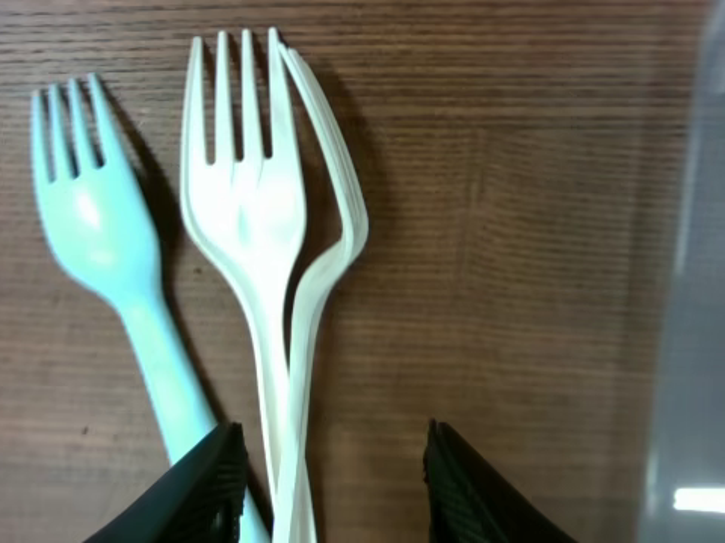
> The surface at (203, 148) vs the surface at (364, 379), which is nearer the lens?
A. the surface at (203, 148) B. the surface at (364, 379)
A. the surface at (203, 148)
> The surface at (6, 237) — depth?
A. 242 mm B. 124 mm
B. 124 mm
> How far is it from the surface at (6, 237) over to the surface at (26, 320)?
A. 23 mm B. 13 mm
A. 23 mm
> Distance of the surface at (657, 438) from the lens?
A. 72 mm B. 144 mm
B. 144 mm
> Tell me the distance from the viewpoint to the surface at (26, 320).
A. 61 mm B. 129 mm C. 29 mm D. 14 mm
B. 129 mm
